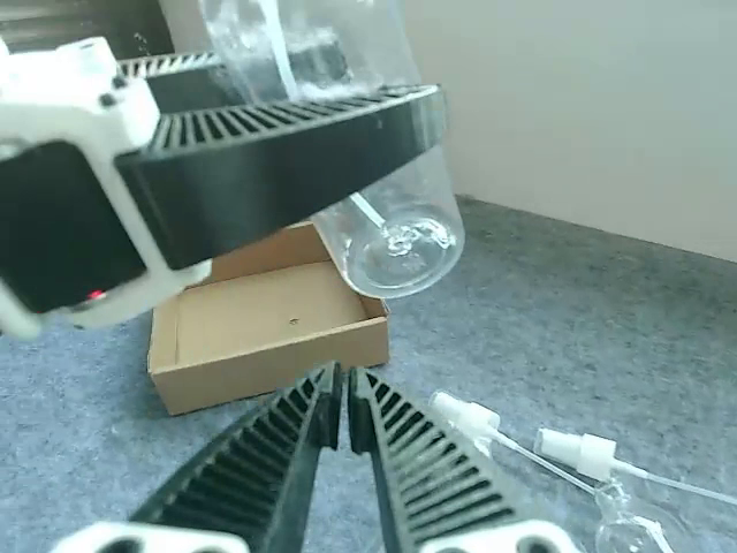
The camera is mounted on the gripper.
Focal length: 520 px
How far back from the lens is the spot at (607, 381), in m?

Roughly 0.346 m

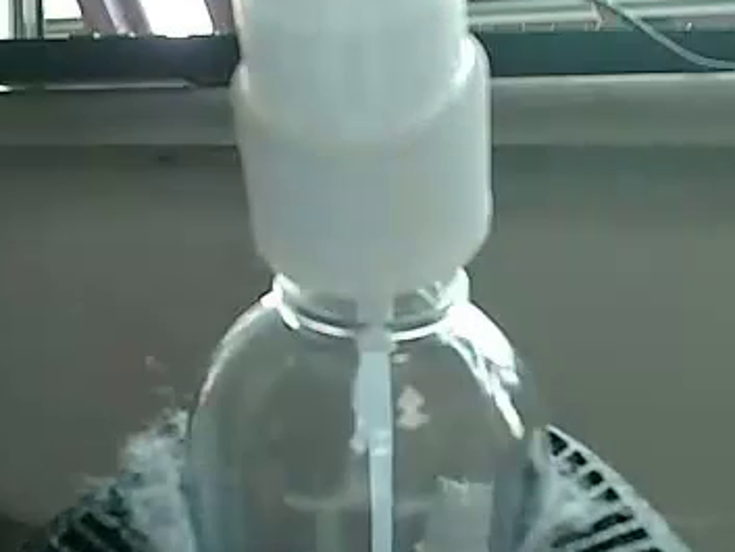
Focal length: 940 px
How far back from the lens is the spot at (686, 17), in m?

Roughly 0.825 m

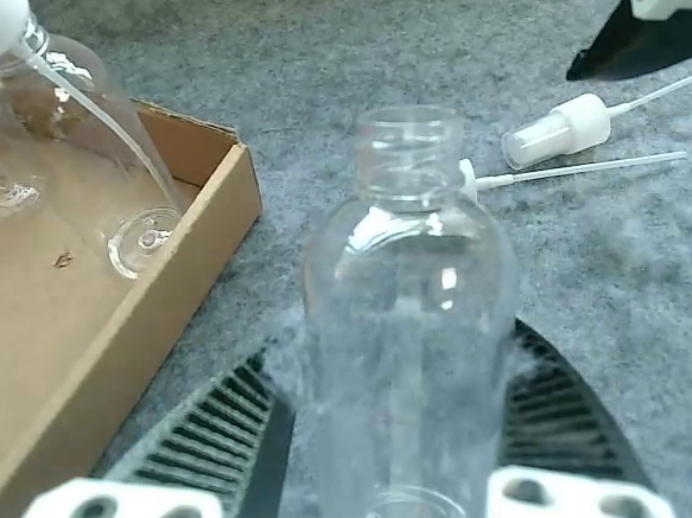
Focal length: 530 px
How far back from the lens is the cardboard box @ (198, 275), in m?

Roughly 0.200 m

